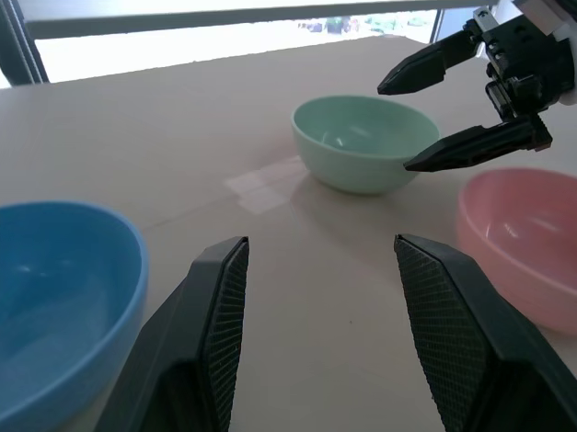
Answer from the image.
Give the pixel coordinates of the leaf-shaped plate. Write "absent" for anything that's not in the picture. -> absent
distance from camera to the spot at (233, 134)? Give it in centimeters. Round it. Say it as you would aloud. -> forty-one centimetres
Nearer to camera: the spot at (225, 210), or the green bowl? Write "absent" for anything that's not in the picture. -> the spot at (225, 210)
